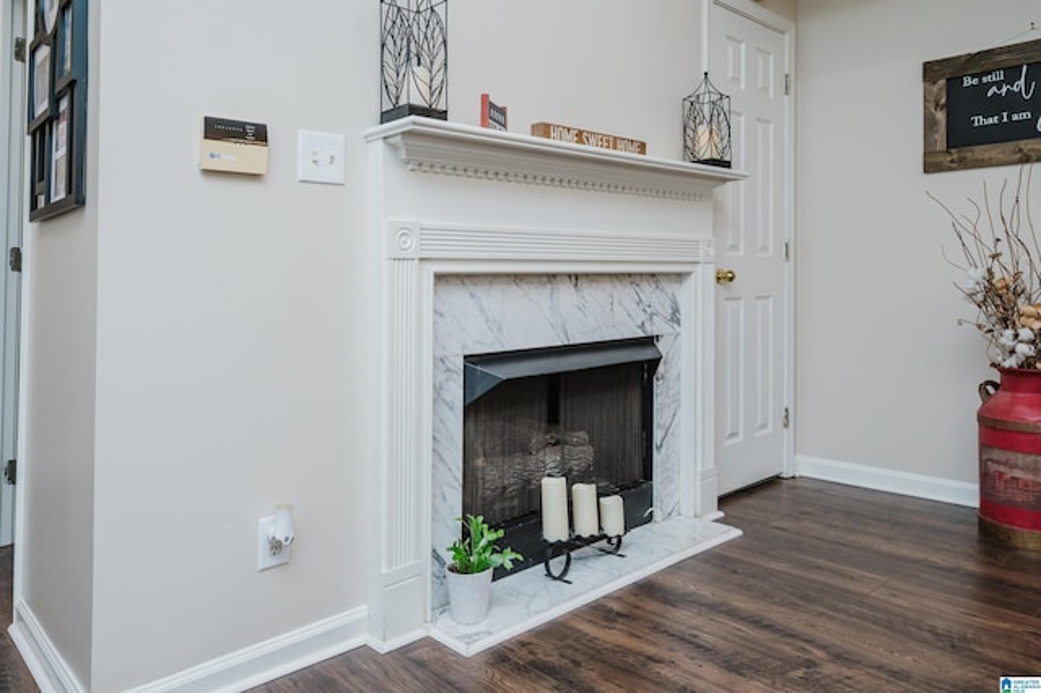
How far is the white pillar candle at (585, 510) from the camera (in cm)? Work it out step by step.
Edge pixels: (584, 483), (586, 538)
Physical size: about 17.5 cm
Size in the image = sqrt((586 - 584)^2 + (538 - 483)^2) = 55 px
Focal length: about 770 px
Distance from the camera = focal length * physical size / size in the image = 770 * 17.5 / 55 = 245.0 cm
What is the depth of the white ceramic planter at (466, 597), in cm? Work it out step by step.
Edge pixels: (470, 573), (469, 625)
Physical size: about 13.9 cm
Size in the image = sqrt((470 - 469)^2 + (625 - 573)^2) = 52 px
Distance from the camera = focal length * physical size / size in the image = 770 * 13.9 / 52 = 205.8 cm
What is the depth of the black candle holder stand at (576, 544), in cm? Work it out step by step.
Edge pixels: (543, 566), (624, 554)
Physical size: about 25.9 cm
Size in the image = sqrt((624 - 543)^2 + (566 - 554)^2) = 82 px
Distance from the camera = focal length * physical size / size in the image = 770 * 25.9 / 82 = 243.2 cm
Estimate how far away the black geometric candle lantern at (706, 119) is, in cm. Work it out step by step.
Edge pixels: (705, 72), (707, 165)
Physical size: about 36.9 cm
Size in the image = sqrt((707 - 705)^2 + (165 - 72)^2) = 93 px
Distance from the camera = focal length * physical size / size in the image = 770 * 36.9 / 93 = 305.5 cm
